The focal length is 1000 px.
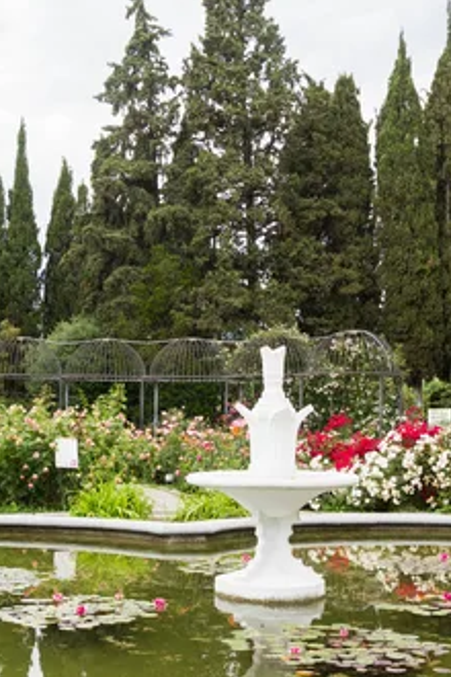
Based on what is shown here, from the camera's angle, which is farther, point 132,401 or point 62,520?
point 132,401

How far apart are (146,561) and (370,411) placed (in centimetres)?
902

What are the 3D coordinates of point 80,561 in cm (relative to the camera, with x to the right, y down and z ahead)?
(-116, 178, 791)

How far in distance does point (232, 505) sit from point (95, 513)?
4.84ft

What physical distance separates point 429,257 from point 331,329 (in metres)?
3.03

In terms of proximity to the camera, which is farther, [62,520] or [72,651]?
[62,520]

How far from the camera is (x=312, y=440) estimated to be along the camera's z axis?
12790 millimetres

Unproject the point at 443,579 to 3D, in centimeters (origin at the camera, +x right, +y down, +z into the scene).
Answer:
(158, 174, 727)

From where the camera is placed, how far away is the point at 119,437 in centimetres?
1163

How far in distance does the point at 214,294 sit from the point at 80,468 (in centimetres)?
1383

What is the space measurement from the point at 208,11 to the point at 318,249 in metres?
6.94

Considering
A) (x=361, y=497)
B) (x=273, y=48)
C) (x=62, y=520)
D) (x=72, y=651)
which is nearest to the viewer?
(x=72, y=651)

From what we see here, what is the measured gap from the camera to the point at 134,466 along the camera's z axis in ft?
39.6

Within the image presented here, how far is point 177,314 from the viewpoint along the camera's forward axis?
2461 centimetres

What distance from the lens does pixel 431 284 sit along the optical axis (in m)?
25.6

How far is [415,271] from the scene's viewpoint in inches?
1008

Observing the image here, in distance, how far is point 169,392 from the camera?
2228cm

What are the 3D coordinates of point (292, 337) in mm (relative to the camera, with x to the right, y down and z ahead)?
(1231, -11, 18841)

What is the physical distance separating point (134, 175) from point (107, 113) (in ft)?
7.62

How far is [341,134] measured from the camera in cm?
2770

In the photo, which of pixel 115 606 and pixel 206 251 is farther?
pixel 206 251

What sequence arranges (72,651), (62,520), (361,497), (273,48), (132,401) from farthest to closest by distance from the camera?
(273,48) → (132,401) → (361,497) → (62,520) → (72,651)

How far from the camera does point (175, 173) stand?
26801 millimetres
